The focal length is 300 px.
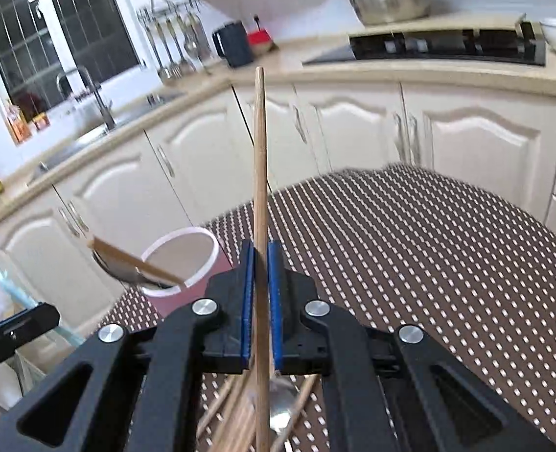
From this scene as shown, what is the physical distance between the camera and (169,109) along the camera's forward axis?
3.378ft

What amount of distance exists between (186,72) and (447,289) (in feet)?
5.626

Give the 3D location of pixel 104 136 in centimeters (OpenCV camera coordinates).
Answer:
(-65.6, -32.0, 97.6)

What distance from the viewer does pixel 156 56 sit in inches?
55.62

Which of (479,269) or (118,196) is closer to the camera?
(479,269)

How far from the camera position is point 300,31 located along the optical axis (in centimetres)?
131.8

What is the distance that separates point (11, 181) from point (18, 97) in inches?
18.02

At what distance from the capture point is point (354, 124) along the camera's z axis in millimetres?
800

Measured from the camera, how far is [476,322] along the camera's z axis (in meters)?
0.214

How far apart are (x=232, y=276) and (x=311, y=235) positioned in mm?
287

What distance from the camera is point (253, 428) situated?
20.3 cm

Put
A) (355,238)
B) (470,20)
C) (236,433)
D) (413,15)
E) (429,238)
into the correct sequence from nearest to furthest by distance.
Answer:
1. (236,433)
2. (429,238)
3. (355,238)
4. (470,20)
5. (413,15)

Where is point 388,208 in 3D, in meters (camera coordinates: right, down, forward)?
(0.141, -0.020, 0.372)

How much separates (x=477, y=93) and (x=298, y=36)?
3.854ft

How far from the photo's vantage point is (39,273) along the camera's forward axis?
938 mm

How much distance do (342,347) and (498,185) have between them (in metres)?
0.686

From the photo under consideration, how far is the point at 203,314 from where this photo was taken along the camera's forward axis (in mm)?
80

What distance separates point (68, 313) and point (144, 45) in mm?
1454

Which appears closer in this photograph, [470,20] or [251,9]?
[470,20]

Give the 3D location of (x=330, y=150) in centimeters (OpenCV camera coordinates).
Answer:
(17.2, -24.1, 95.4)

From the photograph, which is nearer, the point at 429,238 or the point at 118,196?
the point at 429,238

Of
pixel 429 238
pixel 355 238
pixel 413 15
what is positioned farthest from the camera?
pixel 413 15

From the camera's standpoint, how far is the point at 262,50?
144.1 centimetres
